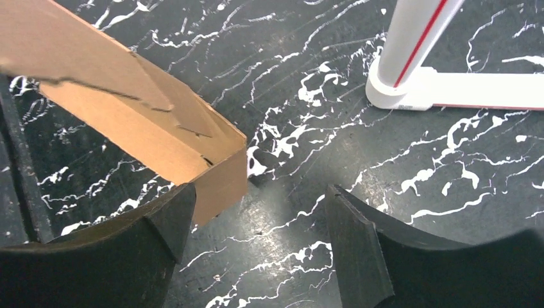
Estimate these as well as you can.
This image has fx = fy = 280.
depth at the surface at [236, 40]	28.3 centimetres
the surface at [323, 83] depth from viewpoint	25.7 centimetres
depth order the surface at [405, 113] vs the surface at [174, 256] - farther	the surface at [405, 113]
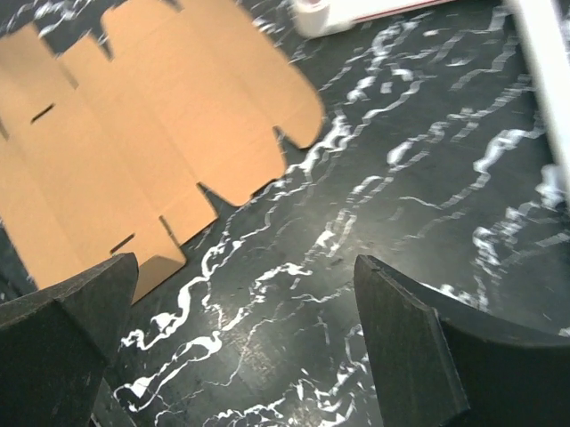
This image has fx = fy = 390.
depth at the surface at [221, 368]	33.5 centimetres
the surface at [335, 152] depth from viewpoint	36.0 centimetres
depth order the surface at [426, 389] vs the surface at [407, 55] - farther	the surface at [407, 55]
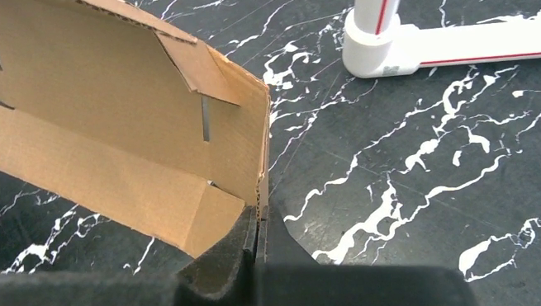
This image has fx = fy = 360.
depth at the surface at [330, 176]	24.2 centimetres
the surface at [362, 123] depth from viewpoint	25.4 centimetres
